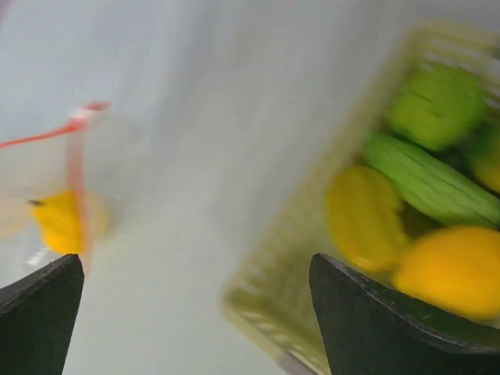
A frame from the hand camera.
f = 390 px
Query: Are my fingertips within 10 cm of the yellow lemon located at x=465, y=270?
Result: nope
Query: From the wrist camera view, is the pale yellow lattice basket located at x=271, y=270 on the gripper's left side?
Result: nope
Query: Distance, please: fingertips to the ridged green vegetable located at x=432, y=180. Give it in centimeters. Round it.
Result: 25 cm
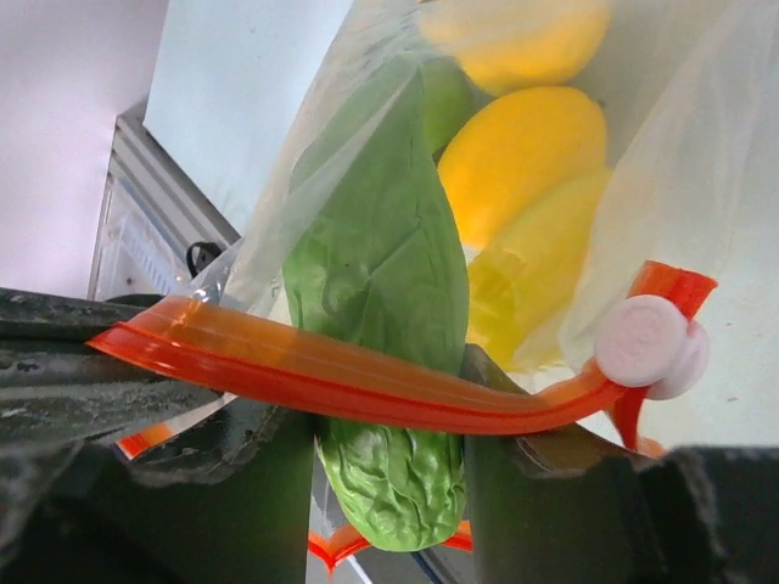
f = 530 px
Query: Are my fingertips within 2.5 cm of the green food located at x=373, y=268?
Result: nope
